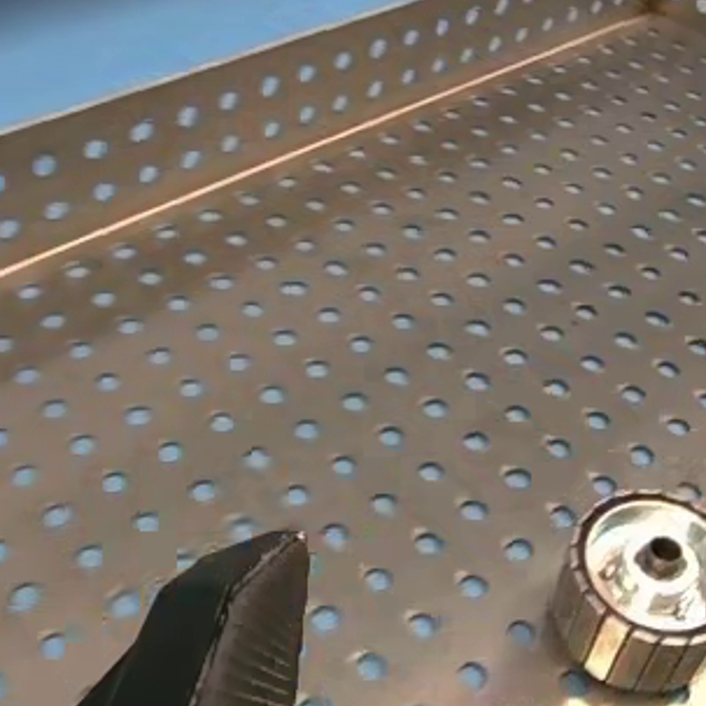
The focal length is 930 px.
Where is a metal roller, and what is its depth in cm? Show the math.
Position in the image: (648, 595)
Edges: (590, 671), (697, 510)
Span in pixels = √((697 − 590)² + (671 − 510)²) = 193 px
Actual span ≈ 4.0 cm
Depth = focal length × actual span ÷ span in pixels = 930 × 4.0 ÷ 193 = 19.3 cm
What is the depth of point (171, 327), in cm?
23.9
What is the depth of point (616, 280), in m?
0.269
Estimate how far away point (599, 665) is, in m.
0.187
